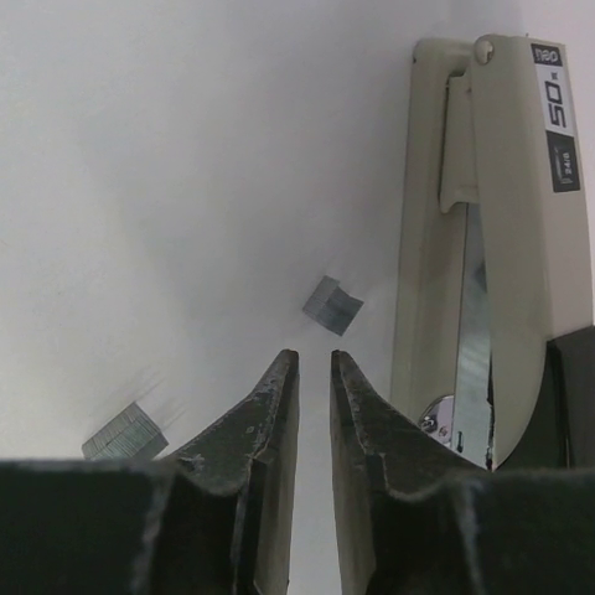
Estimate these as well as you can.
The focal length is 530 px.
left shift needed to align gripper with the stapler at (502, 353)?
no
